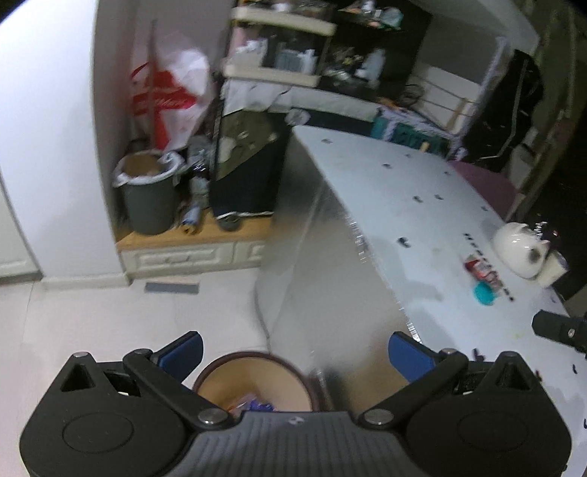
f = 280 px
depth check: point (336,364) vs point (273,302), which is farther Looks like point (273,302).
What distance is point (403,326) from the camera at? That's 38.6 cm.
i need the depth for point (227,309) About 115.6 cm from the camera.
